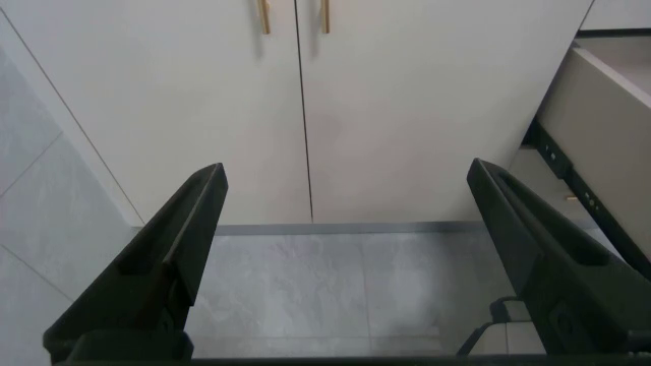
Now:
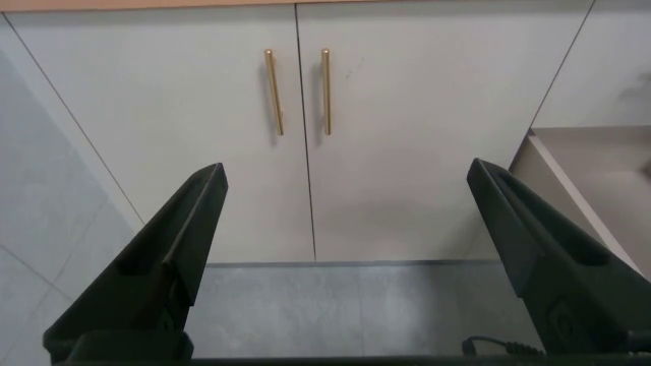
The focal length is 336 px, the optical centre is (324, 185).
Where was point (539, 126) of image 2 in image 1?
[591, 28]
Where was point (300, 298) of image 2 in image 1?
[295, 267]
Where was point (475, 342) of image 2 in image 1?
[507, 303]
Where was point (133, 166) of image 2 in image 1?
[88, 86]
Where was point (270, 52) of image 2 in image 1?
out of view
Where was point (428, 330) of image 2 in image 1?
[443, 302]
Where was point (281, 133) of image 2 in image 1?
[268, 35]
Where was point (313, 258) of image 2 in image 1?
[310, 220]
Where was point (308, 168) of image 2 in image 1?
[303, 91]
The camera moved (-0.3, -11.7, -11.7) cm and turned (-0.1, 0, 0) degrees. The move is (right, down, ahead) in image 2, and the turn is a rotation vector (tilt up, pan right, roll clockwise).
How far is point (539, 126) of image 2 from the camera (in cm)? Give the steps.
Match in image 1: (591, 28)
Lens distortion: small
Corrected for the turn = (591, 28) rotated by (0.1, 0, 0) degrees = (591, 27)
Disparity in y = 27 − 126 = -99 px
Pixels from centre = 27 − 185 = -158 px
Depth = (focal length × move down − pixels from centre × move ahead) ÷ disparity = (336 × (-11.7) − (-158) × (-11.7)) ÷ (-99) = (-3931.2 − 1848.6) ÷ (-99) = -5779.8 ÷ (-99) = 58.4 cm
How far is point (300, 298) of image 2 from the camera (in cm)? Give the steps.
Match in image 1: (295, 267)
Lens distortion: small
Corrected for the turn = (295, 267) rotated by (0.1, 0, 0) degrees = (295, 266)
Disparity in y = 266 − 298 = -32 px
Pixels from centre = 266 − 185 = 81 px
Depth = (focal length × move down − pixels from centre × move ahead) ÷ disparity = (336 × (-11.7) − 81 × (-11.7)) ÷ (-32) = (-3931.2 − (-947.7)) ÷ (-32) = -2983.5 ÷ (-32) = 93.2 cm
